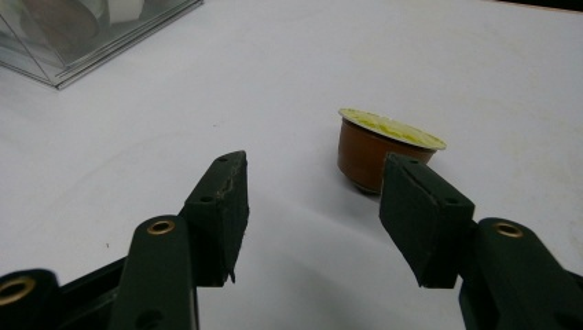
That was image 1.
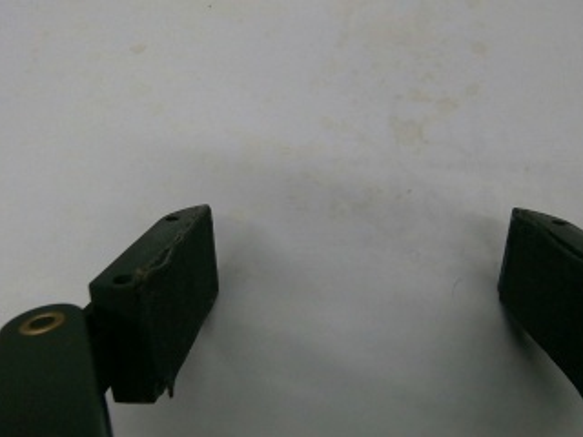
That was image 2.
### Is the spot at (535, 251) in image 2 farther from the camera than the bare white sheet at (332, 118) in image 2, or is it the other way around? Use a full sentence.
Comparing the spot at (535, 251) in image 2 with the bare white sheet at (332, 118) in image 2, the object at greater depth is the bare white sheet at (332, 118) in image 2.

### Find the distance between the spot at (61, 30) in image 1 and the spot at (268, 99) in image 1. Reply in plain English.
Straight-line distance, the spot at (61, 30) in image 1 to the spot at (268, 99) in image 1: 169 mm.

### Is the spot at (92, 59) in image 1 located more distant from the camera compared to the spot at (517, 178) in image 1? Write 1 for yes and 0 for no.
1

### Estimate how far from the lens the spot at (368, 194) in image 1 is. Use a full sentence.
In camera coordinates, the spot at (368, 194) in image 1 has a depth of 163 mm.

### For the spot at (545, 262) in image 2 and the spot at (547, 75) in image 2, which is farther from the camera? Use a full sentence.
From the camera's viewpoint, the farther of the spot at (545, 262) in image 2 and the spot at (547, 75) in image 2 is the spot at (547, 75) in image 2.

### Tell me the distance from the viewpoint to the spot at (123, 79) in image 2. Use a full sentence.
The depth of the spot at (123, 79) in image 2 is 144 mm.

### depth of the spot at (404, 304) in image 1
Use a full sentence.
As far as I can tell, the spot at (404, 304) in image 1 is 127 mm from the camera.

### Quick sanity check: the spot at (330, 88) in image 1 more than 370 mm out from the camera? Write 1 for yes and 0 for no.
0

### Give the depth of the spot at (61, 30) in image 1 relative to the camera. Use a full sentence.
The picture puts the spot at (61, 30) in image 1 at a depth of 227 mm.

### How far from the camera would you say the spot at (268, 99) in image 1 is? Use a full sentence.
As far as I can tell, the spot at (268, 99) in image 1 is 220 mm from the camera.

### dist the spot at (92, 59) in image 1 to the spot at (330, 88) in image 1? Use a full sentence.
The vector from the spot at (92, 59) in image 1 to the spot at (330, 88) in image 1 has a length of 205 mm.

